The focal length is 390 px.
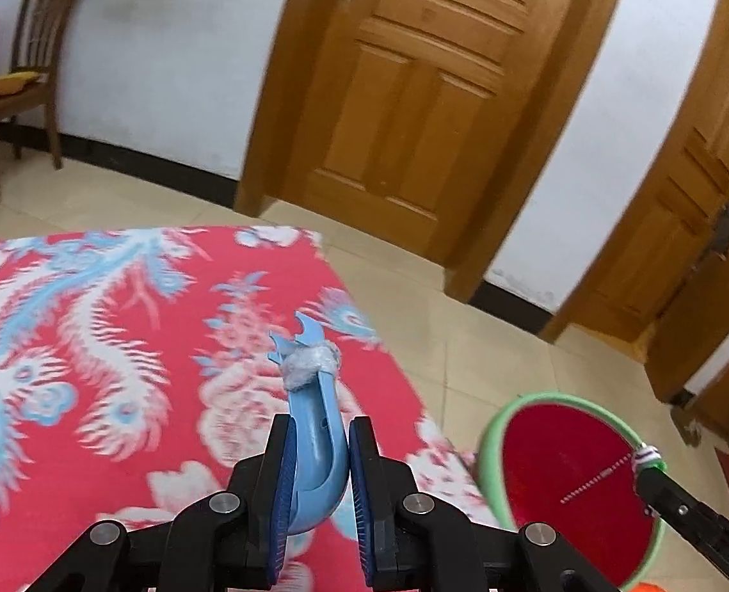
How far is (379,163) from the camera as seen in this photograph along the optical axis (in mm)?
1497

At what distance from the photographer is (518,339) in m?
1.48

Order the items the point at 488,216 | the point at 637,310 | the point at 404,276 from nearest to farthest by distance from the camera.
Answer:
the point at 488,216, the point at 404,276, the point at 637,310

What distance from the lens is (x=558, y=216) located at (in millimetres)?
1260

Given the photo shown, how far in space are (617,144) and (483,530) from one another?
1419 mm

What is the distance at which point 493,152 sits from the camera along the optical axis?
4.540 ft

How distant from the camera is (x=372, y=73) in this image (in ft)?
4.28

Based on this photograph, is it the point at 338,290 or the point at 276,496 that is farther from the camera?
the point at 338,290

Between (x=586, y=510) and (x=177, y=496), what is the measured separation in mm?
486

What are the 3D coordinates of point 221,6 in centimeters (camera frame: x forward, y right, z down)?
(103.1, -45.5, -101.9)

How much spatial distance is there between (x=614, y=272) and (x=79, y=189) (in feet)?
7.81

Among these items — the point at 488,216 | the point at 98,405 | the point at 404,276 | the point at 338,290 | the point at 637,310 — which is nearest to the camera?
the point at 98,405

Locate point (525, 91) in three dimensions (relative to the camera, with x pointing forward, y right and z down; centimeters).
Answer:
(122.9, 60.4, -75.1)

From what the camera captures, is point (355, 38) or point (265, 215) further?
point (265, 215)

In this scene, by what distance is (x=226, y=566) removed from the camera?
0.06 meters

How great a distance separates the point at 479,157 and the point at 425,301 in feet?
1.94

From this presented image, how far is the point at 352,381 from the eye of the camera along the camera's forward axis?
292 mm

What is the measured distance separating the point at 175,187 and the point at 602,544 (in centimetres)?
171.2

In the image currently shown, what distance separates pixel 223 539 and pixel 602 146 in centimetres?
143.2

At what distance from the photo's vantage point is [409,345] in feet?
4.02

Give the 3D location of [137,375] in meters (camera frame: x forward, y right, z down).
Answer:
(0.226, -0.149, 0.051)

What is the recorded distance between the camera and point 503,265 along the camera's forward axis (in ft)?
4.64

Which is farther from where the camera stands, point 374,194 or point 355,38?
point 374,194
